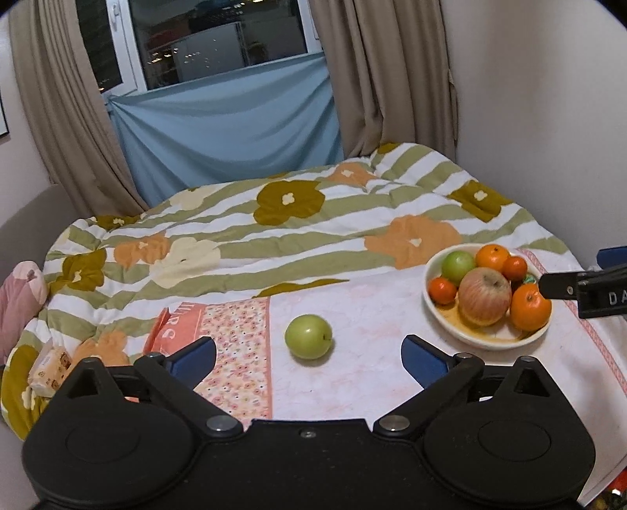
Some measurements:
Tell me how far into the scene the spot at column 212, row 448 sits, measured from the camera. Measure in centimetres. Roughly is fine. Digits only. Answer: 5
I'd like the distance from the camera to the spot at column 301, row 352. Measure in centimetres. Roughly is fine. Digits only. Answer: 33
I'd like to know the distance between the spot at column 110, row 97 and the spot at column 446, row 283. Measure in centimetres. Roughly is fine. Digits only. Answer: 172
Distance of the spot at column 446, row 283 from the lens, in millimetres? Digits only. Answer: 359
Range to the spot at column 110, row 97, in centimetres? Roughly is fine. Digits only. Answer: 108
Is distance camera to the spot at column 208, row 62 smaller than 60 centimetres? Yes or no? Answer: no
